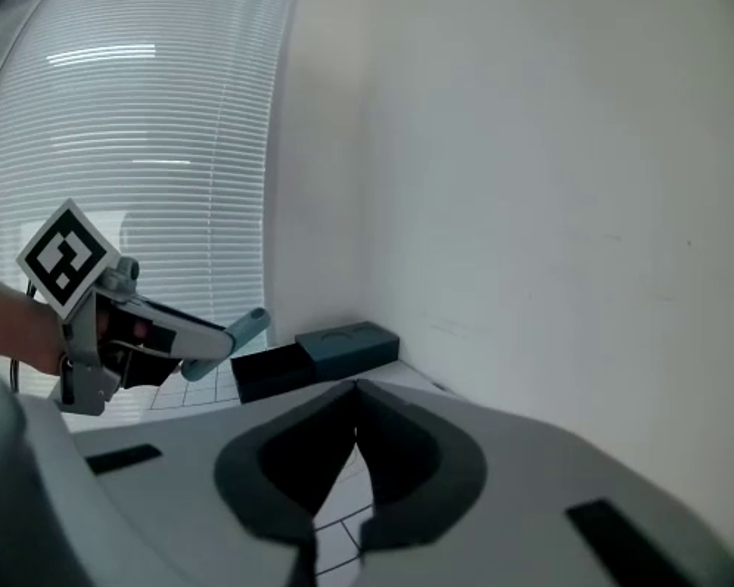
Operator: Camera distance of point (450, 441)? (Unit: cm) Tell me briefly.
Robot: It's roughly 6.1 centimetres from the lens.
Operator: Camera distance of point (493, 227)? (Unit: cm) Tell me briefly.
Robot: It's roughly 34.4 centimetres from the lens.
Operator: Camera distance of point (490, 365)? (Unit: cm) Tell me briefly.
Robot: It's roughly 37.4 centimetres from the lens.
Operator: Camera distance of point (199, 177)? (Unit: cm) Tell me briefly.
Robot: It's roughly 45.5 centimetres from the lens.
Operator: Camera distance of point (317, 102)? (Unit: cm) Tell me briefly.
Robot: It's roughly 54.9 centimetres from the lens.
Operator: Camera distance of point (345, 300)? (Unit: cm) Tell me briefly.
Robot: It's roughly 73.1 centimetres from the lens.
